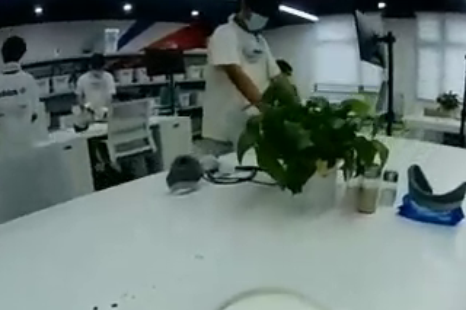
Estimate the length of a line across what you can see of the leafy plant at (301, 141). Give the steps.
Physical span ≈ 36.9 cm
Opposite edges: (244, 131), (386, 157)
Span in the image = sqrt((386 - 244)^2 + (157 - 131)^2) = 144 px
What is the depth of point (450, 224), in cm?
67.4
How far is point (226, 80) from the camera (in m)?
1.46
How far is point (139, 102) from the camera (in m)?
2.82
